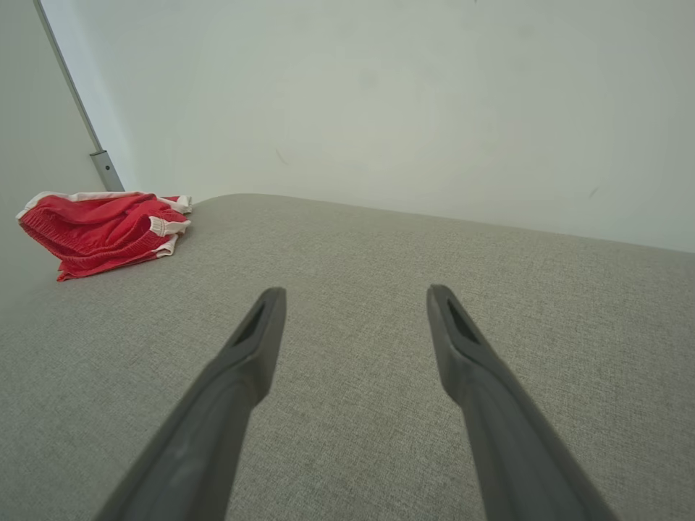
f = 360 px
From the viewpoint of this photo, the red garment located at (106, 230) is 16.7 inches away.
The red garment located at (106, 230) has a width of 6.2 inches.
